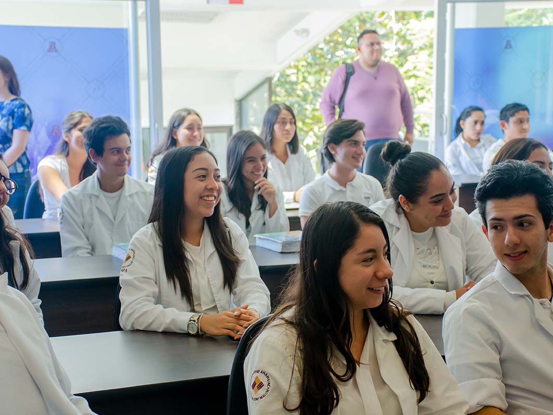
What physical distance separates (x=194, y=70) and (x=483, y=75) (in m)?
7.52

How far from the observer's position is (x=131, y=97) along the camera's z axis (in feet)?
18.1

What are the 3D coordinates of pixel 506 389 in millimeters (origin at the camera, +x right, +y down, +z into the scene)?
(589, 467, 1622)

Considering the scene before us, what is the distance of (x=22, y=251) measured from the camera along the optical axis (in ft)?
7.58

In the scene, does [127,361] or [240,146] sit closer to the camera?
[127,361]

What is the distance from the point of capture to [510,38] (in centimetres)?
632

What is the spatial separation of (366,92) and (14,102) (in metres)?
3.00

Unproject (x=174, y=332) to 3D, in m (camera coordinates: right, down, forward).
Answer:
(-0.33, 0.40, 2.03)

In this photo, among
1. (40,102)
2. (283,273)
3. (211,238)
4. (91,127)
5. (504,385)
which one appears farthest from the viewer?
(40,102)

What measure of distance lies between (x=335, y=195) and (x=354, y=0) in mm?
4023

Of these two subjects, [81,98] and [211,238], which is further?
[81,98]

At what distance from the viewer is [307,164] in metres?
5.46

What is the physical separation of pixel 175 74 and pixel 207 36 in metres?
1.88

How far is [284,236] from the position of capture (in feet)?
10.6

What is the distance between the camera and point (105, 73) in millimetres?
5438

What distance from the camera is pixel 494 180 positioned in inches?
66.5

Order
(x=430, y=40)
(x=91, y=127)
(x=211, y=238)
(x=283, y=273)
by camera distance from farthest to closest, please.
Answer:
(x=430, y=40)
(x=91, y=127)
(x=283, y=273)
(x=211, y=238)

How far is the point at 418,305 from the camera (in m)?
2.26

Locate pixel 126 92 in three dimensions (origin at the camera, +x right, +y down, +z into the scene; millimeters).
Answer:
(-1302, -998, 5508)

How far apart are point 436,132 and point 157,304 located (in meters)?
4.56

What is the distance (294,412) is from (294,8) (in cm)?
614

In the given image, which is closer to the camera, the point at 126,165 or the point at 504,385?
the point at 504,385

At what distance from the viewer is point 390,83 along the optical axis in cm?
583
